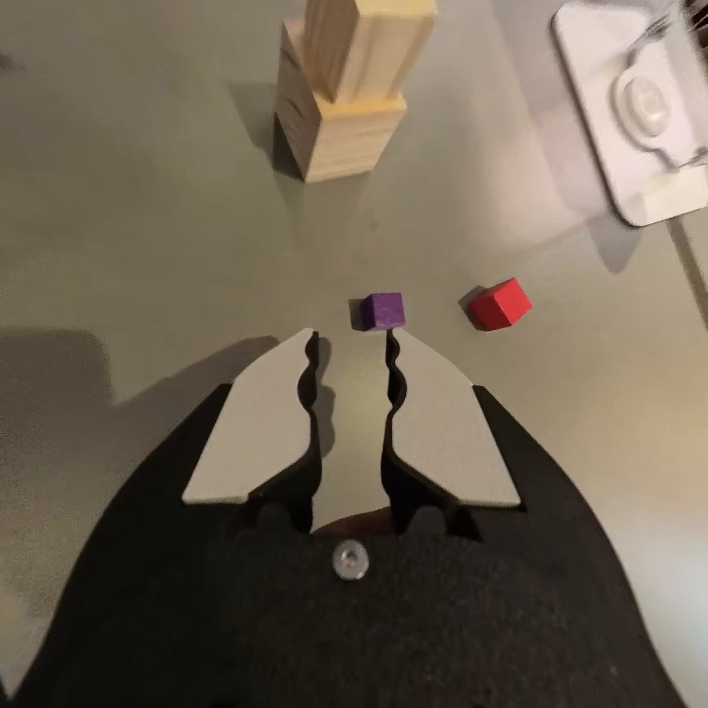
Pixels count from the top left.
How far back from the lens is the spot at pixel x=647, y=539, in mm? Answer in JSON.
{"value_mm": 255}
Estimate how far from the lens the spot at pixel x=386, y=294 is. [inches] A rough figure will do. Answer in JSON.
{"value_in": 7}
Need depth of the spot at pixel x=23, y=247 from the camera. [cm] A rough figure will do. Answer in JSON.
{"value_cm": 14}
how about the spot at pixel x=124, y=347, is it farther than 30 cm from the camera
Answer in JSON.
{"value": false}
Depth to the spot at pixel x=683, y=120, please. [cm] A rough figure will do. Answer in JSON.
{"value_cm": 33}
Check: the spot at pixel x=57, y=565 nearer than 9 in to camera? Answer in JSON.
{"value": true}
